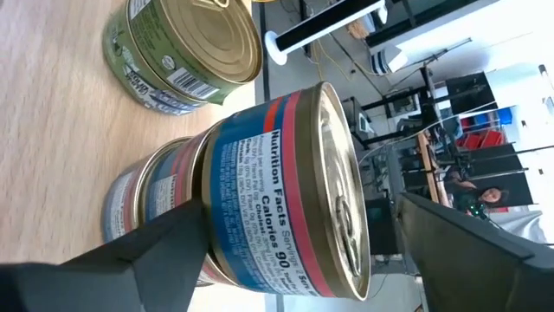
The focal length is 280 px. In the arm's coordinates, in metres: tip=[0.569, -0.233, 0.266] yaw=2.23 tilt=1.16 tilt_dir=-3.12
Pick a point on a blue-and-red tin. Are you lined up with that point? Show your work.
Blue-and-red tin: pixel (286, 191)
Spot straight below the gripper: (309, 203)
Error right in the image ≈ -0.023 m
Error up in the image ≈ -0.002 m
Image right, in the arm's axes = (cos(yaw), sin(yaw)) = (cos(2.23), sin(2.23)) = (-0.612, 0.790)
Image up, in the arm's axes = (-sin(yaw), cos(yaw)) = (-0.790, -0.612)
Move = error right * image right + error up * image up = -0.023 * (-0.612, 0.790) + (-0.002) * (-0.790, -0.612) = (0.016, -0.017) m
New position = tip + move = (0.569, -0.233) + (0.016, -0.017) = (0.585, -0.250) m
Distance to move = sqrt(0.016^2 + (-0.017)^2) = 0.023 m
Lined up (within 0.02 m)? 0.023 >= 0.02, so no
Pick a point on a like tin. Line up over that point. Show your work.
Like tin: pixel (147, 204)
Spot straight below the gripper: (309, 203)
Error right in the image ≈ -0.026 m
Error up in the image ≈ 0.006 m
Image right, in the arm's axes = (cos(yaw), sin(yaw)) = (cos(2.23), sin(2.23)) = (-0.612, 0.790)
Image up, in the arm's axes = (-sin(yaw), cos(yaw)) = (-0.790, -0.612)
Move = error right * image right + error up * image up = -0.026 * (-0.612, 0.790) + 0.006 * (-0.790, -0.612) = (0.011, -0.024) m
New position = tip + move = (0.569, -0.233) + (0.011, -0.024) = (0.580, -0.257) m
Distance to move = sqrt(0.011^2 + (-0.024)^2) = 0.026 m
Lined up before the move (within 0.02 m)? 0.026 >= 0.02, so no
